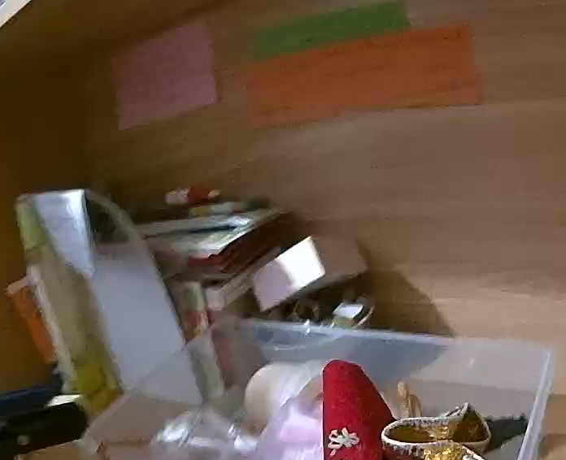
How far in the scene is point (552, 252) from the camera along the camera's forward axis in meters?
0.352

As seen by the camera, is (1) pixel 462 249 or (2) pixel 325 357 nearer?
(2) pixel 325 357

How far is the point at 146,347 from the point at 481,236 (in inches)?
12.18

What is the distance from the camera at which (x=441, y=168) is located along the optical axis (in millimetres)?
386

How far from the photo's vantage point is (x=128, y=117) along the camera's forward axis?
0.547 m

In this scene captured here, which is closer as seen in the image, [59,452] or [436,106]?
[436,106]

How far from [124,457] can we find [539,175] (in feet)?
1.121

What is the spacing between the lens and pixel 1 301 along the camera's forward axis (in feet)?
1.624

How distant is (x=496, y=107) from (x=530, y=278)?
0.141 metres

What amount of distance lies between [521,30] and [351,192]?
0.197 m

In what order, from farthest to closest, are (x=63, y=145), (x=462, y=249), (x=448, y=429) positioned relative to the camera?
(x=63, y=145)
(x=462, y=249)
(x=448, y=429)

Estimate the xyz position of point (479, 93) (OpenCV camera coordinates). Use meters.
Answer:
(0.140, -0.110, 0.352)

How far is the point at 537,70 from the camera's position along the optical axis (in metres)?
0.322

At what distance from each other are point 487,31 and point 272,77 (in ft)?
0.618

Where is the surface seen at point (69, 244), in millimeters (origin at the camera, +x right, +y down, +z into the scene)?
(-183, 2, 404)

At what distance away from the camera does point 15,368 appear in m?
0.498

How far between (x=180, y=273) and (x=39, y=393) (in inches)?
6.89

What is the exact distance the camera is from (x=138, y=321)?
439 millimetres

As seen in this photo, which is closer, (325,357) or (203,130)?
(325,357)

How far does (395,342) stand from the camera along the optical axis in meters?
0.313

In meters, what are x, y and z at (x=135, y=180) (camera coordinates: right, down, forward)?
(-0.172, -0.064, 0.569)

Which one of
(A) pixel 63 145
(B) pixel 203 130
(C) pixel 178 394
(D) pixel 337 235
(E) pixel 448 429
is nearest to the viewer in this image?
(E) pixel 448 429

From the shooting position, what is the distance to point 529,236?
0.360 meters
